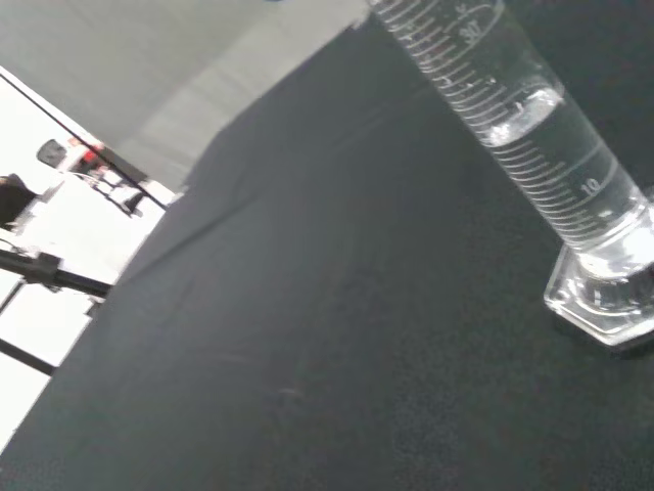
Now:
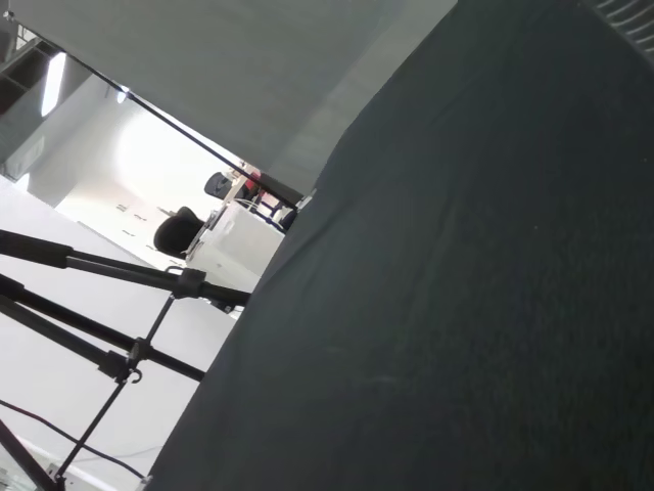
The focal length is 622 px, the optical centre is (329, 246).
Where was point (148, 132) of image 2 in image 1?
out of view
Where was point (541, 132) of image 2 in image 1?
[433, 186]
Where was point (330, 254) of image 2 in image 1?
[214, 259]
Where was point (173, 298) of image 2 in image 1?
[23, 282]
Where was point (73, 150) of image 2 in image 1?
out of view
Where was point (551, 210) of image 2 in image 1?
[445, 260]
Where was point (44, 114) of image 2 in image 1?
out of view
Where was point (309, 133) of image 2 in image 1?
[167, 116]
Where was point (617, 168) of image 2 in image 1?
[501, 235]
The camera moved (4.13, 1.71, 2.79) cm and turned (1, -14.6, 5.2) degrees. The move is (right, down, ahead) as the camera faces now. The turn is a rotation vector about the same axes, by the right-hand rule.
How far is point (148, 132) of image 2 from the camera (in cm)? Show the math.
Match in image 1: out of view, so can't triangulate
Depth ≈ 788.6 cm
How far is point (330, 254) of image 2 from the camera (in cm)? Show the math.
Match in image 1: (214, 259)
Lens distortion: small
Without the rotation = (214, 259) rotated by (-1, 14.6, -5.2) degrees = (376, 273)
Parallax in x = 376 − 330 = 46 px
Pixels from centre = 376 − 329 = 47 px
Depth = (focal length × move right − pixels from centre × move ahead) / parallax = (622 × 4.13 − 47 × 2.79) / 46 = (2568.86 − 131.13) / 46 = 2437.73 / 46 = 53.0 cm
